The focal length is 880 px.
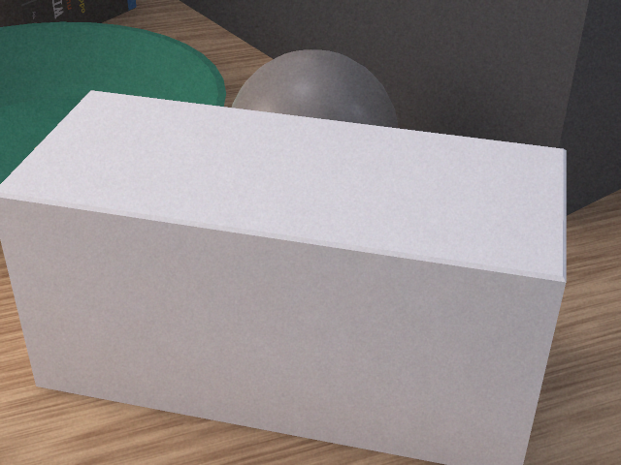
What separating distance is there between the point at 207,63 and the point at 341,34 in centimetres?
5.6

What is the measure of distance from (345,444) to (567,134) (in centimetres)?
12.7

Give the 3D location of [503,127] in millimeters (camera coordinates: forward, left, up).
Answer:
(299, -65, 36)

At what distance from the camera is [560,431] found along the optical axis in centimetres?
22.7

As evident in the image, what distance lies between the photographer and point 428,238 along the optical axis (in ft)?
0.616

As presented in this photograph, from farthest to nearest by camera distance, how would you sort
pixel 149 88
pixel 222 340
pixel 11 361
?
pixel 149 88, pixel 11 361, pixel 222 340

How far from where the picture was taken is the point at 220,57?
40.7cm

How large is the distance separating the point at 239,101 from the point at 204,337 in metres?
0.095

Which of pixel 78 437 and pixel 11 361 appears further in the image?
pixel 11 361

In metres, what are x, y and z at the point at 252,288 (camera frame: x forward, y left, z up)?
(0.198, 0.013, -0.013)

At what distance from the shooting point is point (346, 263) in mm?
188

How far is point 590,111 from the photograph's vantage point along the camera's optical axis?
0.283m

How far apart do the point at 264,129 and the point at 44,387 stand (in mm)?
92

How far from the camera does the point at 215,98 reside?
0.323 meters

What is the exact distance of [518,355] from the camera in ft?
0.629

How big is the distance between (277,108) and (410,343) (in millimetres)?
99

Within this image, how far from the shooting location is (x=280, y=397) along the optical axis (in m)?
0.217

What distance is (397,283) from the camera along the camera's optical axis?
18.8cm

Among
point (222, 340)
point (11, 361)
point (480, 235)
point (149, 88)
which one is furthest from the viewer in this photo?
point (149, 88)

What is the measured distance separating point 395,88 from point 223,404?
0.162 meters

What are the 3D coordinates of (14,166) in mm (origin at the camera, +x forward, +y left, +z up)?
(321, 108, 24)

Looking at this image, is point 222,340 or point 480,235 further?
point 222,340
